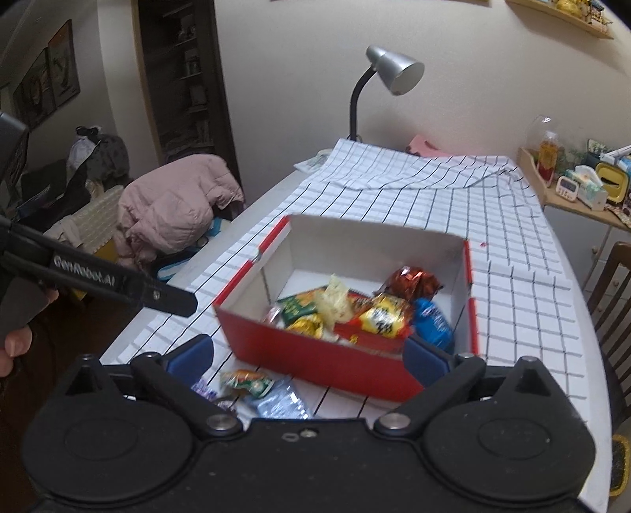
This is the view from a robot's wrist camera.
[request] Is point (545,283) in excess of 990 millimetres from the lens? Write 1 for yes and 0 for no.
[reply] 0
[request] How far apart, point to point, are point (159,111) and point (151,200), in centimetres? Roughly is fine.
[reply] 260
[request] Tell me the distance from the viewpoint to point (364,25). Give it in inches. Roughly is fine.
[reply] 31
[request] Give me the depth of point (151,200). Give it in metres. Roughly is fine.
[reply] 1.03
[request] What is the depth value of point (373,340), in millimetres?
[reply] 334
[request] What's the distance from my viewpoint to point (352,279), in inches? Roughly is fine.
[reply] 19
